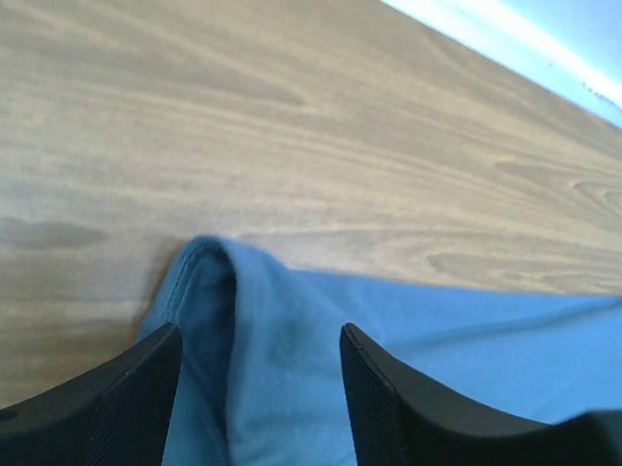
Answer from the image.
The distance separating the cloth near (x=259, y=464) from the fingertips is 76 millimetres.
